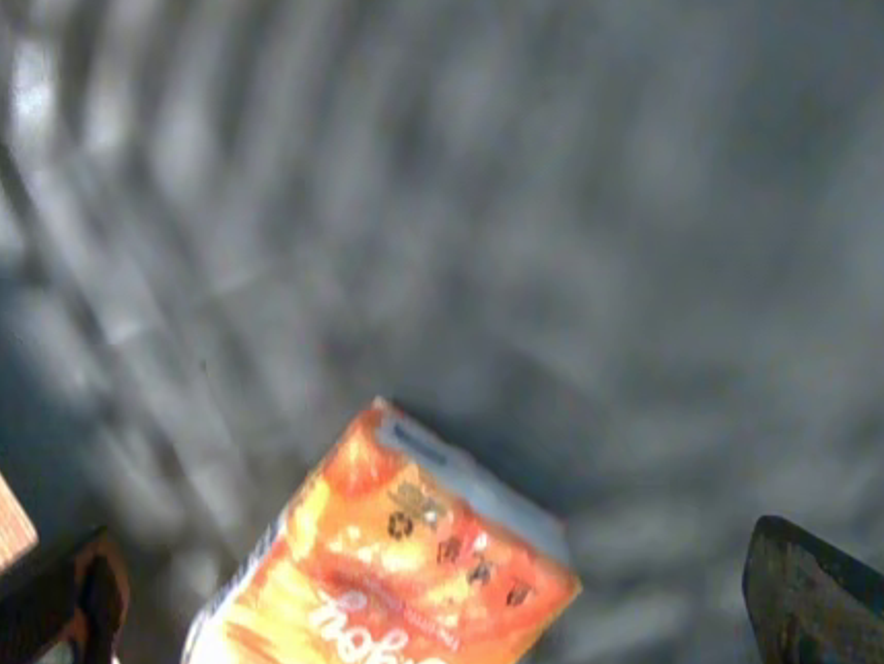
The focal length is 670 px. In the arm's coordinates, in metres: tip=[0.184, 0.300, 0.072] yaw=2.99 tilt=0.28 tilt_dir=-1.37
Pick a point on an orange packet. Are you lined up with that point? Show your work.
Orange packet: pixel (402, 586)
Spot straight below the gripper: (450, 476)
Error right in the picture ~ -0.008 m
Error up in the picture ~ -0.020 m
Picture right, in the arm's axes = (cos(yaw), sin(yaw)) = (cos(2.99), sin(2.99)) = (-0.989, 0.151)
Picture up, in the arm's axes = (-sin(yaw), cos(yaw)) = (-0.151, -0.989)
Move = error right * picture right + error up * picture up = -0.008 * (-0.989, 0.151) + (-0.020) * (-0.151, -0.989) = (0.011, 0.019) m
New position = tip + move = (0.184, 0.300) + (0.011, 0.019) = (0.195, 0.319) m
Distance to move = sqrt(0.011**2 + 0.019**2) = 0.022 m
Lined up (within 0.02 m)? 0.022 >= 0.02, so no
